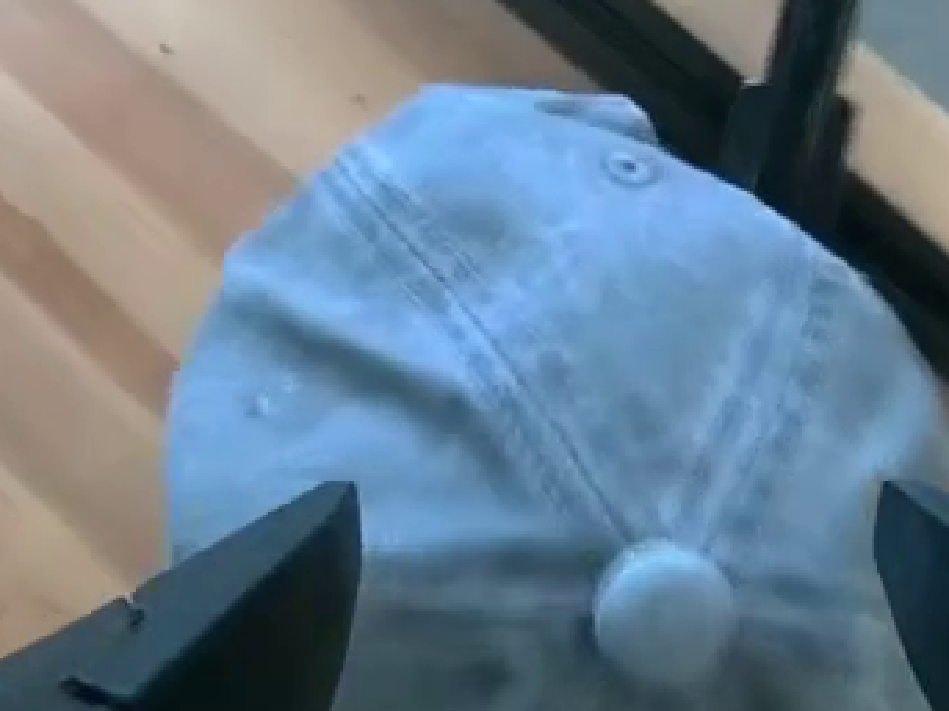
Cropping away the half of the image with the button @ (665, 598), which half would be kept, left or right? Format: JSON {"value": "left"}
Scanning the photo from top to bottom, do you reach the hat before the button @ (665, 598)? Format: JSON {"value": "yes"}
